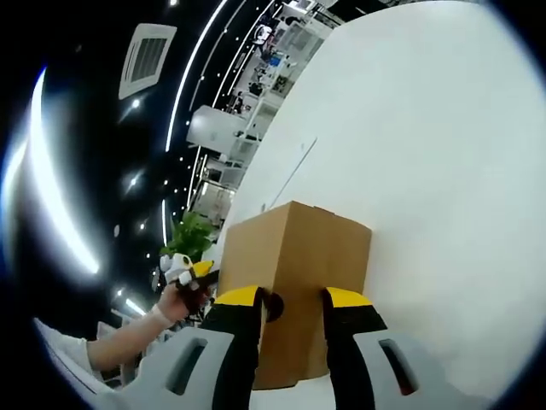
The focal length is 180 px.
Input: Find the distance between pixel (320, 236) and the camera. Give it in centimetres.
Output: 12 centimeters.
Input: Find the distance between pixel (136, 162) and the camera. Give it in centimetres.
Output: 290 centimeters.
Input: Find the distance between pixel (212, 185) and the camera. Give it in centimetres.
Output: 596 centimeters.
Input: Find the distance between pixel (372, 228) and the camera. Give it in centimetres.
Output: 16 centimeters.
